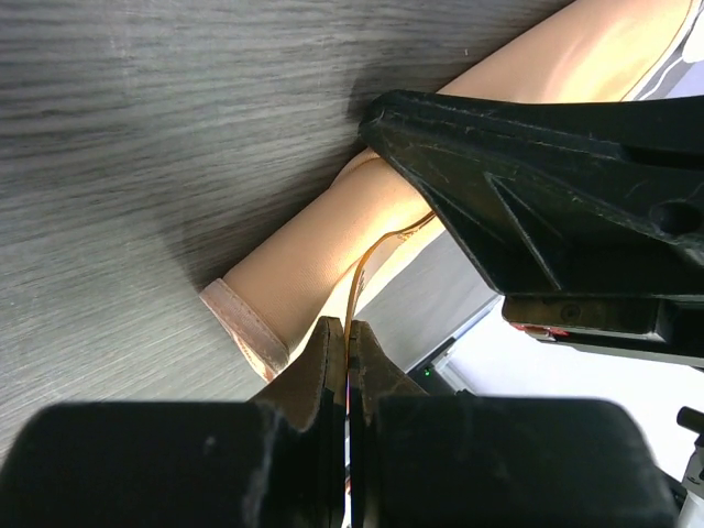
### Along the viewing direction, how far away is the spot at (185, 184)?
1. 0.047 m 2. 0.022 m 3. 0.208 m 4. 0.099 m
4. 0.099 m

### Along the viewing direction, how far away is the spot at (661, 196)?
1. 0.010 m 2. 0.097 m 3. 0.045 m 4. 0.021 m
2. 0.097 m

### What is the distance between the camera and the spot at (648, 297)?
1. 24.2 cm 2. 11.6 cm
2. 11.6 cm

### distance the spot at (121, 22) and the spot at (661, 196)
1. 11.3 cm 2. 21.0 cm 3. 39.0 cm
1. 11.3 cm

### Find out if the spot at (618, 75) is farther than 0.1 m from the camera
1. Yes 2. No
1. Yes

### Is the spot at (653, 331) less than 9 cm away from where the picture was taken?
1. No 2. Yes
1. No

